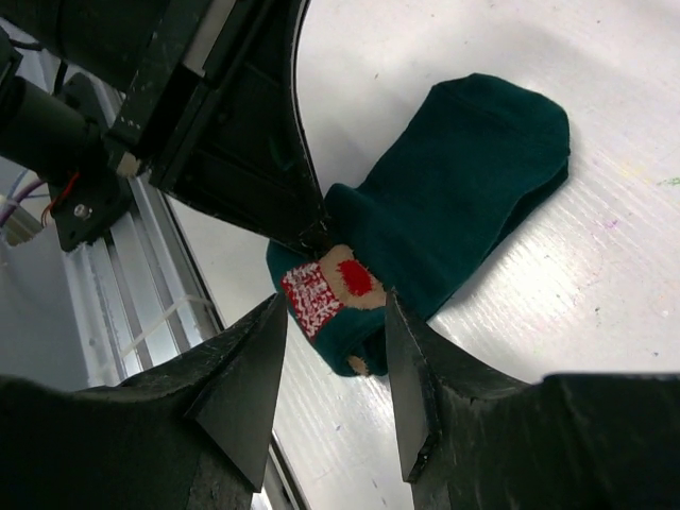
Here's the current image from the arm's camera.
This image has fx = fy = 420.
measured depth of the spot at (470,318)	7.4 in.
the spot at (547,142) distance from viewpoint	7.6 in.
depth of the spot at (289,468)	7.9 in.
